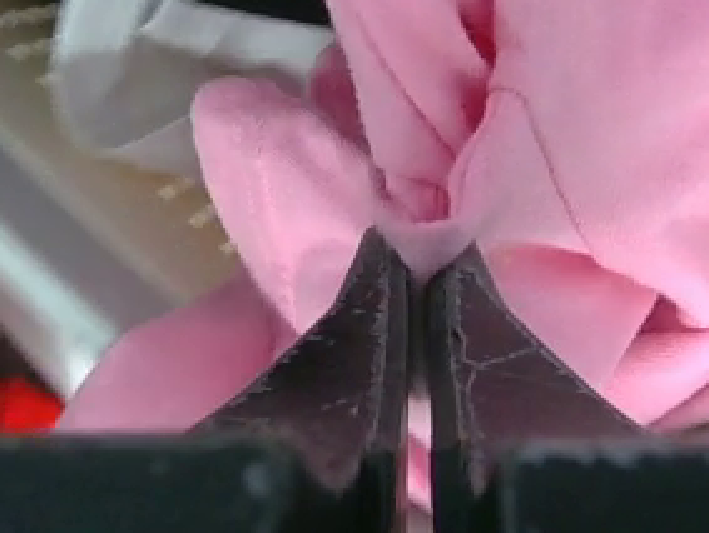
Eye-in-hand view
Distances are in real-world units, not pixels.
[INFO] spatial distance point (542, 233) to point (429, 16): 38 mm
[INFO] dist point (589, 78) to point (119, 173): 128 mm
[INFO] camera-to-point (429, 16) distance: 148 mm
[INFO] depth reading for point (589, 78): 148 mm
